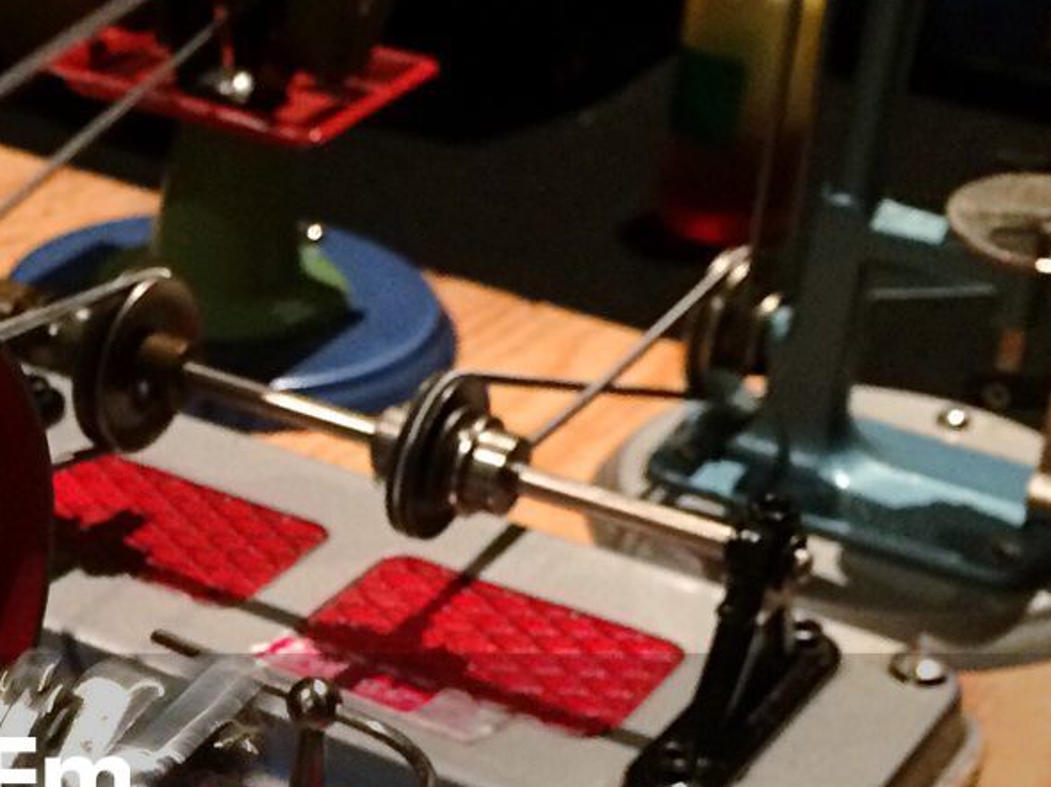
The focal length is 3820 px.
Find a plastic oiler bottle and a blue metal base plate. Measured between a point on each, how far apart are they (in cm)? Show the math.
Plastic oiler bottle: at (743, 61), depth ~ 64.8 cm
Blue metal base plate: at (334, 362), depth ~ 61.3 cm
Gap in the image plane ~ 9.1 cm
Depth gap = 64.8 - 61.3 = 3.5 cm
Distance = sqrt(gap in the image plane**2 + depth gap**2) = sqrt(9.1**2 + 3.5**2) = 9.7 cm
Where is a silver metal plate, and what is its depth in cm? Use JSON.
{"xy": [1050, 223], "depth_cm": 53.0}
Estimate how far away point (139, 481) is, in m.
0.547
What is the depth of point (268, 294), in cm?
61.8
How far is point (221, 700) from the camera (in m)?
0.416
